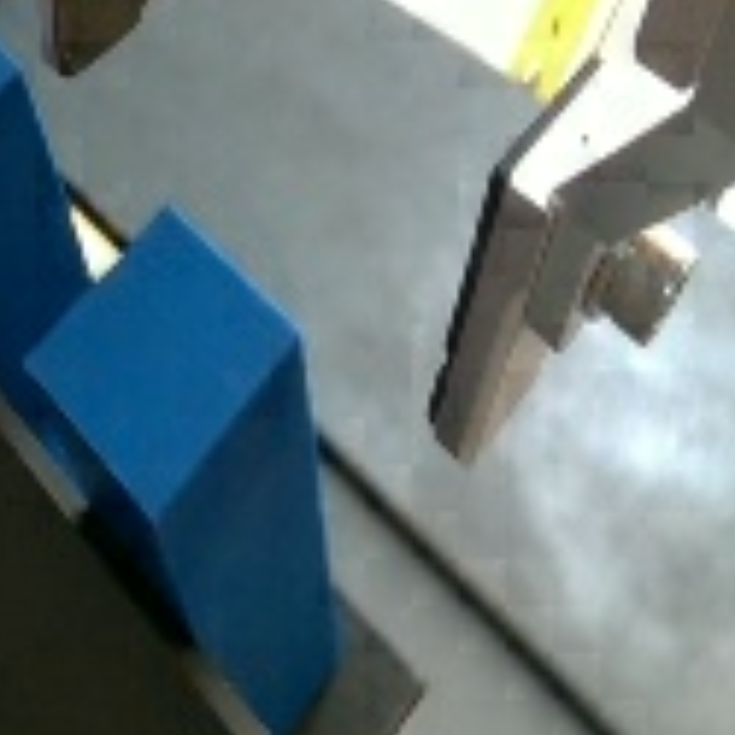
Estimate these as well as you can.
please estimate depth for the surface at (x=720, y=279)
440 mm
Which is nearer to the camera, would you say: the surface at (x=355, y=637) or the surface at (x=379, y=79)?
the surface at (x=355, y=637)
What distance separates the surface at (x=173, y=220) from the camera?
142 mm
Where along the depth axis is the surface at (x=385, y=467), counting from the camera?
392 mm
